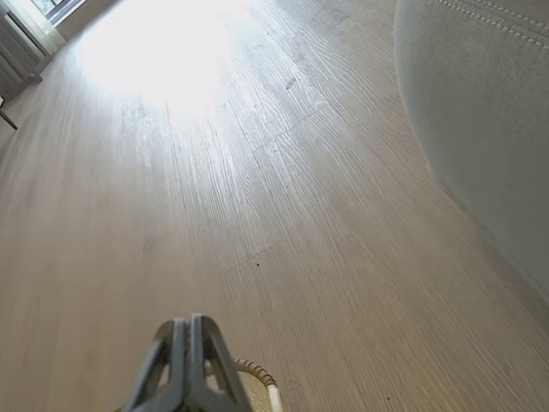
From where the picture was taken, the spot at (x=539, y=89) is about 29.7 cm away.
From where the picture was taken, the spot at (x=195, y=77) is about 154.9 cm away.
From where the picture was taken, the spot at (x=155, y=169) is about 125.0 cm away.
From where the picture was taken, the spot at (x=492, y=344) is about 54.1 cm away.
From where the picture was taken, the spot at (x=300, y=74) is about 117.4 cm away.
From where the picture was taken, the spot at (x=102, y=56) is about 247.2 cm away.
